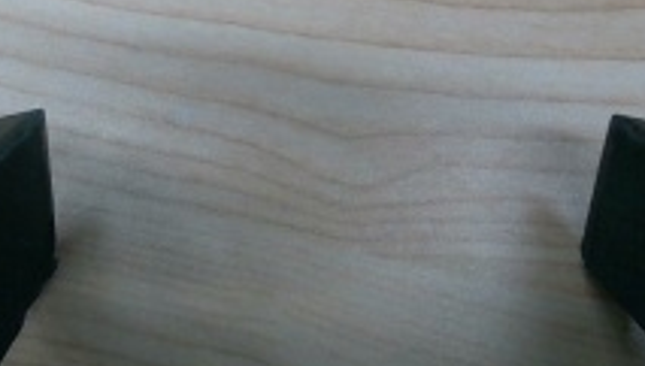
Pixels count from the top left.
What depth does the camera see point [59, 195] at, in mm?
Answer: 104 millimetres
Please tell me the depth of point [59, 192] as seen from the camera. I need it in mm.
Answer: 104 millimetres
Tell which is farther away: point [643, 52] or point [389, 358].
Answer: Point [643, 52]
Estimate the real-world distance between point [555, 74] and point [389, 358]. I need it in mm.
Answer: 59 millimetres
